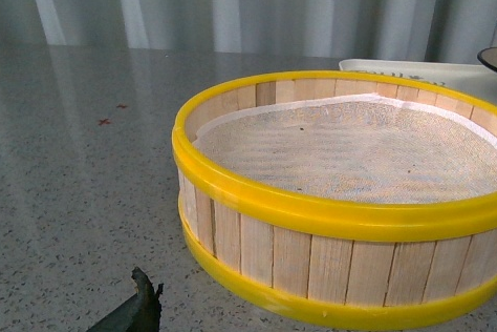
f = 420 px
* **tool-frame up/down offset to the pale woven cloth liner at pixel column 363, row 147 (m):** 0.04 down
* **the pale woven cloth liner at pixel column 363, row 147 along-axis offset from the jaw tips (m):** 0.22
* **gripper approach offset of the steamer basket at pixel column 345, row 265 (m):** 0.07
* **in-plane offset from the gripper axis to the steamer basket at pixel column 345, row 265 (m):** 0.01 to the right, 0.04 down
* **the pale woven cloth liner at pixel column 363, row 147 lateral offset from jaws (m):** 0.04 to the right
